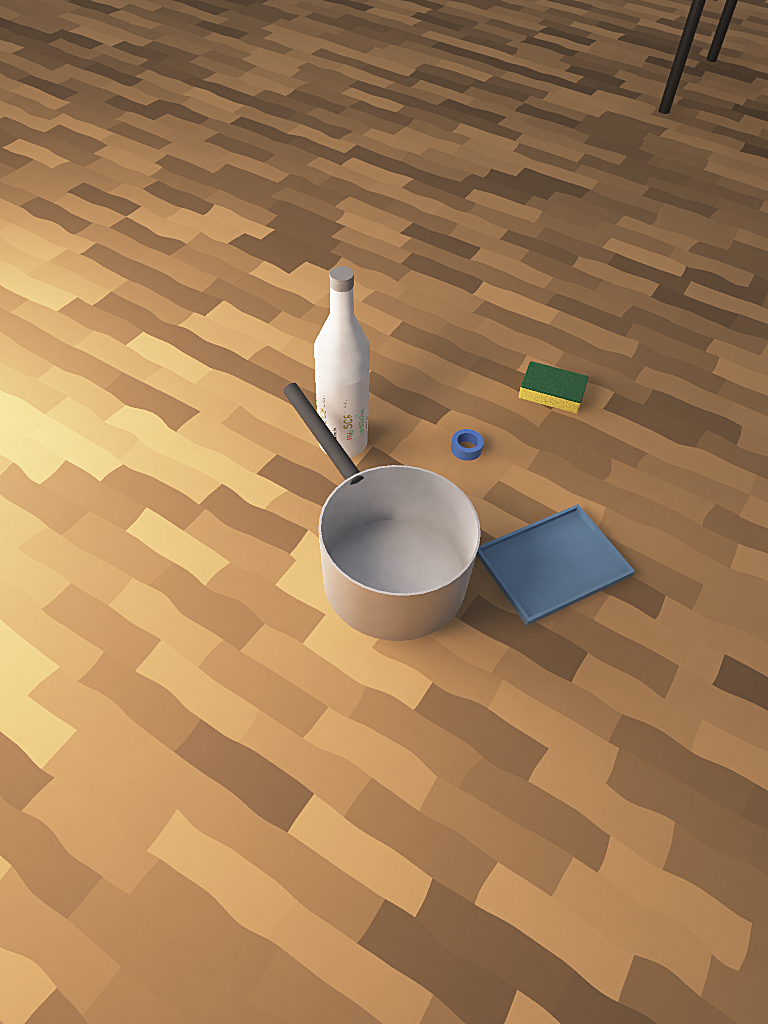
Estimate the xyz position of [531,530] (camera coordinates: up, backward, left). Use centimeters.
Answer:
(-2.6, -108.7, -21.0)

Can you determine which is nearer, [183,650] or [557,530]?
[183,650]

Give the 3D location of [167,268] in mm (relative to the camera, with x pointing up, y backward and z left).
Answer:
(458, -1437, 407)

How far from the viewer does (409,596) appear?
88.5 centimetres

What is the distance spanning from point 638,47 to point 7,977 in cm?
249.3

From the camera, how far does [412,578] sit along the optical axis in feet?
3.38

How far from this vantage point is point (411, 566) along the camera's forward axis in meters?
1.04

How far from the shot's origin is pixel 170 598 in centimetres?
100.0

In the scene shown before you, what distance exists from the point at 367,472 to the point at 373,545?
116 mm

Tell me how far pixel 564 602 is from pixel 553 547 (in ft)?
0.31

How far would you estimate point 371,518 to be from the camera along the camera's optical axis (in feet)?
3.53

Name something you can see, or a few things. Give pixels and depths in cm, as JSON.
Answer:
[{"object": "sponge", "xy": [553, 387], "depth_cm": 123.2}, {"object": "tray", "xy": [553, 563], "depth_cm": 105.4}]

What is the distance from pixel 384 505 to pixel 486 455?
0.21 metres

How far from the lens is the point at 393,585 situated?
40.19 inches

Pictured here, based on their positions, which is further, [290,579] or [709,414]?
[709,414]

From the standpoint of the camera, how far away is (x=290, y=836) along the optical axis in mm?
825

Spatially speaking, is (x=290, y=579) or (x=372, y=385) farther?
(x=372, y=385)

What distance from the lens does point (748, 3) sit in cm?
238.4
